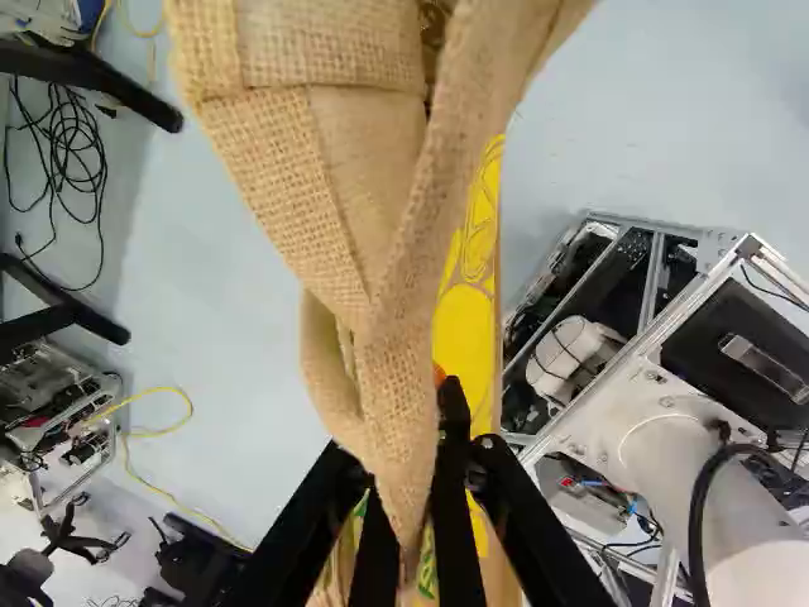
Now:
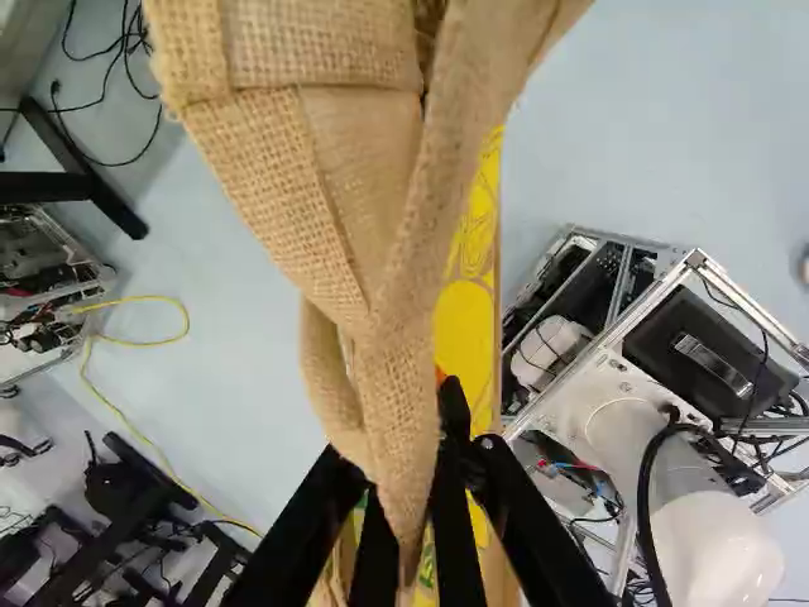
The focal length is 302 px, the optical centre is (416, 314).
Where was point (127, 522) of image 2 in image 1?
[201, 592]
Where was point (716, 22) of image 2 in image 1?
out of view
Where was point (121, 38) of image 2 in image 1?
[49, 182]
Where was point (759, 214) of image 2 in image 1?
[701, 119]
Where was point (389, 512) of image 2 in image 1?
moved
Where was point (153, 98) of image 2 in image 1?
[91, 221]
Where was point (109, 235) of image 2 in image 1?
[101, 348]
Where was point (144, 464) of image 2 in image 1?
[204, 535]
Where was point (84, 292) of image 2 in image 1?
[94, 403]
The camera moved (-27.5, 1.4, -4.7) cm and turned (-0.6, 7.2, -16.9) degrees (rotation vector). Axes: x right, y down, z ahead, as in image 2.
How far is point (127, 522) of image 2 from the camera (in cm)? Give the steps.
In image 1: (201, 592)
Lens distortion: too large to triangulate
Depth: about 131.3 cm
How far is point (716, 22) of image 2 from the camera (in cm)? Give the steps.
In image 1: out of view, so can't triangulate
Depth: about 68.0 cm
